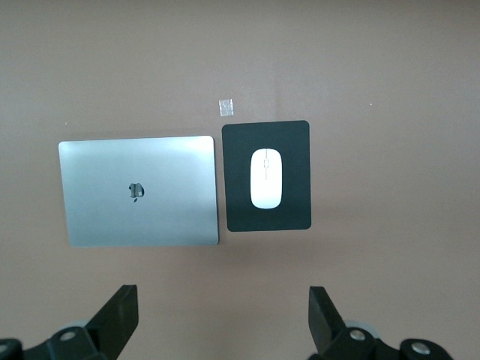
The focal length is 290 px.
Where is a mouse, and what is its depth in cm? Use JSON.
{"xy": [265, 164], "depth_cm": 55.1}
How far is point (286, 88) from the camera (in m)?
0.53
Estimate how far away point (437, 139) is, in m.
0.53
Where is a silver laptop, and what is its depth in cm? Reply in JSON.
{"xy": [136, 191], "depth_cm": 56.3}
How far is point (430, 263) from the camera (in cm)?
56.0
